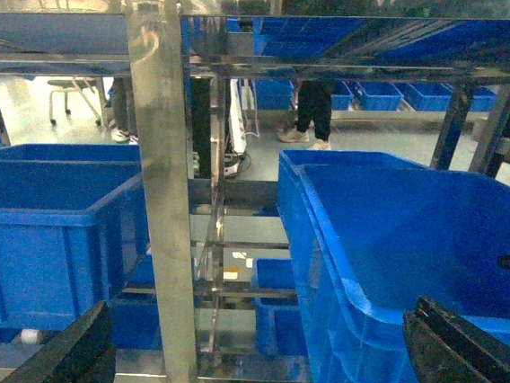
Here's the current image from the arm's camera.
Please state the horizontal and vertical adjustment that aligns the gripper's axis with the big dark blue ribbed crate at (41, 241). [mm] left 240 mm, down 176 mm
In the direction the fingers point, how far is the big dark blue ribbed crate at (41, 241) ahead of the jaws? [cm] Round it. about 30 cm
